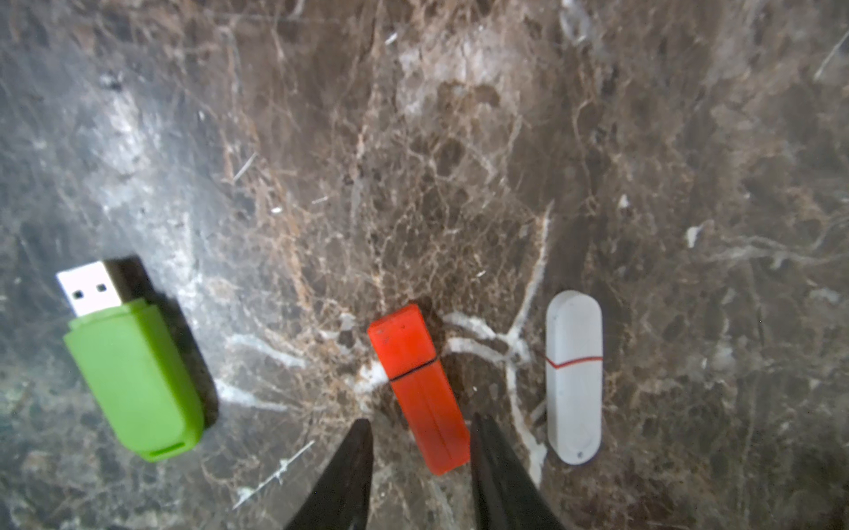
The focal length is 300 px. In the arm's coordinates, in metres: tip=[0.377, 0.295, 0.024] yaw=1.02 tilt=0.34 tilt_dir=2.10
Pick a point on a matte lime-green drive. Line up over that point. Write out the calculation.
Matte lime-green drive: pixel (132, 381)
Spot straight below the gripper: (425, 431)
Error right in the picture ≈ -0.080 m
Error up in the picture ≈ 0.022 m
Picture right, in the arm's axes = (cos(yaw), sin(yaw)) = (cos(1.02), sin(1.02)) = (0.523, 0.852)
Picture up, in the arm's axes = (-sin(yaw), cos(yaw)) = (-0.852, 0.523)
Move = error right × picture right + error up × picture up = -0.080 × (0.523, 0.852) + 0.022 × (-0.852, 0.523) = (-0.061, -0.057) m
Target = tip + move = (0.377, 0.295) + (-0.061, -0.057) = (0.316, 0.238) m
Distance to move = √((-0.061)² + (-0.057)²) = 0.083 m
Lined up before moving (within 0.02 m)? 0.083 ≥ 0.02, so no
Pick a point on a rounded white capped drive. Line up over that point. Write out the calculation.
Rounded white capped drive: pixel (574, 376)
Spot straight below the gripper: (425, 431)
Error right in the picture ≈ 0.051 m
Error up in the picture ≈ 0.014 m
Picture right, in the arm's axes = (cos(yaw), sin(yaw)) = (cos(1.02), sin(1.02)) = (0.523, 0.852)
Picture up, in the arm's axes = (-sin(yaw), cos(yaw)) = (-0.852, 0.523)
Move = error right × picture right + error up × picture up = 0.051 × (0.523, 0.852) + 0.014 × (-0.852, 0.523) = (0.015, 0.051) m
Target = tip + move = (0.377, 0.295) + (0.015, 0.051) = (0.392, 0.346) m
Distance to move = √(0.015² + 0.051²) = 0.053 m
Lined up before moving (within 0.02 m)? 0.053 ≥ 0.02, so no
